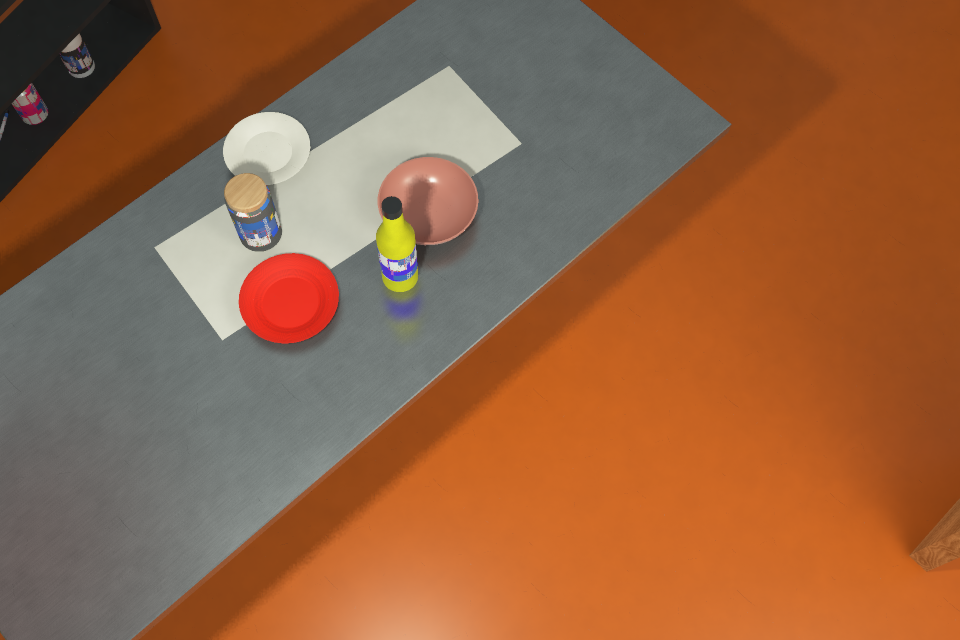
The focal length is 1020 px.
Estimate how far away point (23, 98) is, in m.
2.465
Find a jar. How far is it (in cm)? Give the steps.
Pixel: (252, 212)
Edges: (232, 219), (273, 205)
Span in pixels = √((273 - 232)² + (219 - 205)²) = 43 px
Physical span ≈ 6.7 cm
Distance = focal length · physical span / span in pixels = 1020 · 6.7 / 43 = 158.9 cm
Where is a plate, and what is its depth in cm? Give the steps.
Pixel: (288, 298)
Edges: (239, 298), (338, 298)
Span in pixels = 338 - 239 = 99 px
Physical span ≈ 16.0 cm
Distance = focal length · physical span / span in pixels = 1020 · 16.0 / 99 = 164.8 cm
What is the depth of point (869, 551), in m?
2.181
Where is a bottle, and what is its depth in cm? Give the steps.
Pixel: (396, 247)
Edges: (377, 245), (415, 242)
Span in pixels = √((415 - 377)² + (245 - 242)²) = 38 px
Physical span ≈ 5.8 cm
Distance = focal length · physical span / span in pixels = 1020 · 5.8 / 38 = 155.7 cm
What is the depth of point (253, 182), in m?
1.603
